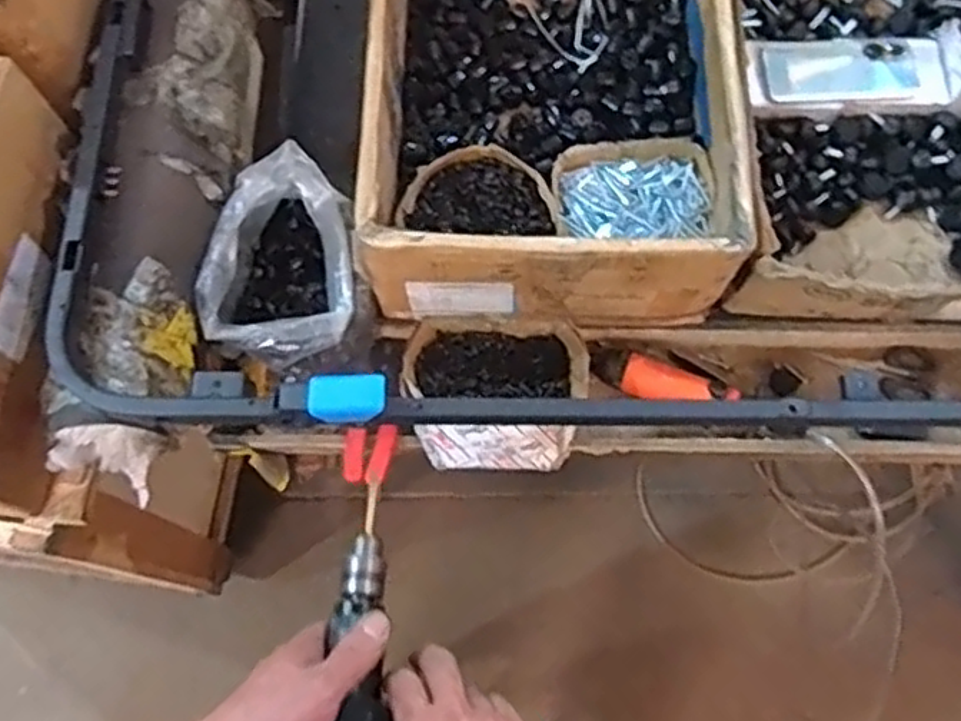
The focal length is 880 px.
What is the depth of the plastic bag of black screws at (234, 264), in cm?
83.2
